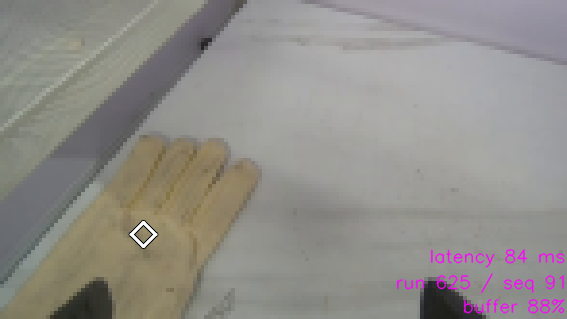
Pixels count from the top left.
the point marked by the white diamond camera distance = 276 mm
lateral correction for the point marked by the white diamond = left
